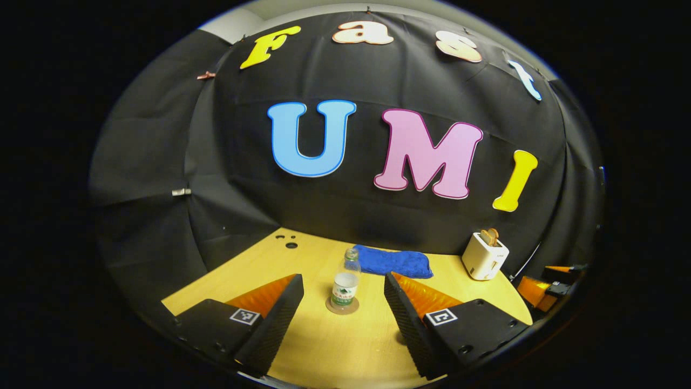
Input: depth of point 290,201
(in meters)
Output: about 0.697 meters
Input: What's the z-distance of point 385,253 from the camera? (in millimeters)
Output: about 668 millimeters
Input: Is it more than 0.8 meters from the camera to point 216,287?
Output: no
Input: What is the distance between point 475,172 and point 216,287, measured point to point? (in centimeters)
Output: about 96.3 centimeters
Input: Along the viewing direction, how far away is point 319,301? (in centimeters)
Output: about 41.0 centimeters
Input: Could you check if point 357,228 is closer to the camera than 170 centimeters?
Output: yes
